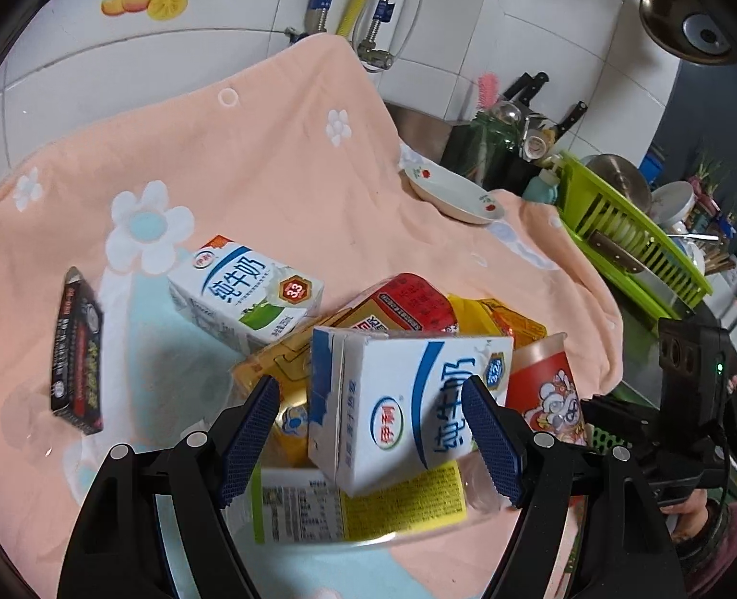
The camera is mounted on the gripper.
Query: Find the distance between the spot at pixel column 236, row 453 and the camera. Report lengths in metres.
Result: 0.071
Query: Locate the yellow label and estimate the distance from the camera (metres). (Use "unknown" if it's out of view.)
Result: column 359, row 511, 0.103 metres
